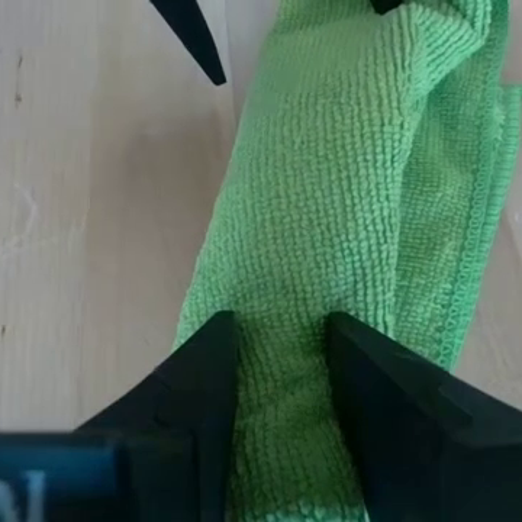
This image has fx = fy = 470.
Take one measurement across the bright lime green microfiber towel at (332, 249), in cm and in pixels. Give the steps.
Real size: about 7.4 cm
Endpoints: (213, 213), (477, 294)
Apparent size = sqrt((477 - 213)^2 + (294 - 213)^2) = 276 px
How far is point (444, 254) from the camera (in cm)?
12.6
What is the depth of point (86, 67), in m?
0.16
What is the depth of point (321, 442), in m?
0.09
